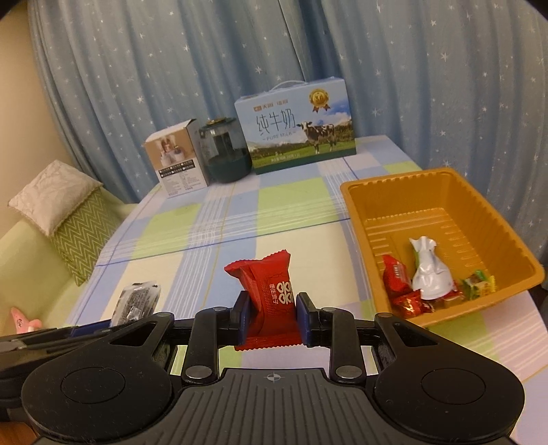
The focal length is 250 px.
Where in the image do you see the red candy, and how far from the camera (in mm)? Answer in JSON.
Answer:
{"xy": [265, 290], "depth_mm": 134}

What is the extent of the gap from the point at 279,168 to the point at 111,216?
3.356 ft

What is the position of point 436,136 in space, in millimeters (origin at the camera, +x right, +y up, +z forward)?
(538, 332, 674)

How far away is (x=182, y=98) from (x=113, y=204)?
0.783 meters

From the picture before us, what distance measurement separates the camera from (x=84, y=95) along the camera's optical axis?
3.151 ft

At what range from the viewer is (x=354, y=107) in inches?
27.53

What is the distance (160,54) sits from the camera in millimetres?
745

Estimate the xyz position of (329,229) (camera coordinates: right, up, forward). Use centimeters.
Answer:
(9.4, 1.4, 42.1)

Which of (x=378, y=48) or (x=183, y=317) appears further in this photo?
(x=378, y=48)

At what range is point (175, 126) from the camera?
2.066ft

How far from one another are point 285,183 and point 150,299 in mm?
453

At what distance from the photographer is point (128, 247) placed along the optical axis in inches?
21.40

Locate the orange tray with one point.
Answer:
[360, 205]

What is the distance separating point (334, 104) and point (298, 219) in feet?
1.039

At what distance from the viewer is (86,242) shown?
3.371 ft

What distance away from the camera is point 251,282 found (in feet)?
0.446

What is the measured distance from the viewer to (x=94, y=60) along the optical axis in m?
0.810

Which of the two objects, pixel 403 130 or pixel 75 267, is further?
pixel 75 267

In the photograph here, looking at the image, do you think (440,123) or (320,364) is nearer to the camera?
(320,364)
